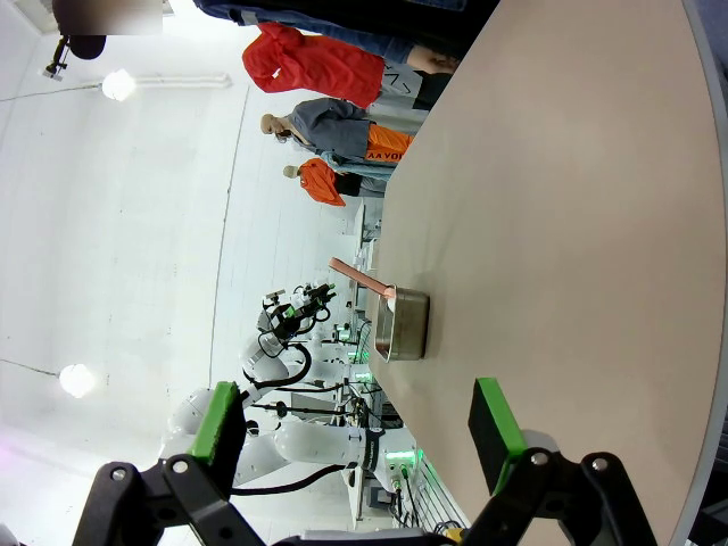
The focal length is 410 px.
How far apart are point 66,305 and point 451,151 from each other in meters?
4.760

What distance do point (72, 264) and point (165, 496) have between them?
4.960m

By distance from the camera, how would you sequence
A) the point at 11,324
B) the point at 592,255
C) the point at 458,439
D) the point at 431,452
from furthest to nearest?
the point at 11,324 > the point at 431,452 > the point at 458,439 > the point at 592,255

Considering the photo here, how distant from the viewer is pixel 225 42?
3761 mm

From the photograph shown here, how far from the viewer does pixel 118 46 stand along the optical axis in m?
3.440

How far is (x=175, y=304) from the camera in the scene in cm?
445.6

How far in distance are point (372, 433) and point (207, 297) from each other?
13.232 ft

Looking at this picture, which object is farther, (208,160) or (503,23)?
(208,160)

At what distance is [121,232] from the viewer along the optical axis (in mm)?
4124

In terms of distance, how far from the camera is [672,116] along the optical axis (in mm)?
167

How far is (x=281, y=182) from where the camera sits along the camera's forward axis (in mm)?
4841

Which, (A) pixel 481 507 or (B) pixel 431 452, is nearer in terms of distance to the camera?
(A) pixel 481 507

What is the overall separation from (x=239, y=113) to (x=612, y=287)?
5.197 meters

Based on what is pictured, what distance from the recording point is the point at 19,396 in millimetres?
3424

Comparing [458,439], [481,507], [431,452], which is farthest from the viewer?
[431,452]

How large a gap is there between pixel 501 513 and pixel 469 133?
512mm

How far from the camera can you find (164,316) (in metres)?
4.399

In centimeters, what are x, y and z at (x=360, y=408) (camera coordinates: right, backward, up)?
(-3.1, -237.1, -76.2)

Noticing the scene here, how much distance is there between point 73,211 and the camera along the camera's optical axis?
3825mm

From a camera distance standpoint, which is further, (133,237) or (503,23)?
(133,237)

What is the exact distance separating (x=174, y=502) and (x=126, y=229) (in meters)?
4.907

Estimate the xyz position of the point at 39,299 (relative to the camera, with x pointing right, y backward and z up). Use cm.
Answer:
(-366.1, -361.2, -21.9)

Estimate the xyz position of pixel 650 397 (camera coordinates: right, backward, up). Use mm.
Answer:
(149, -174, -61)
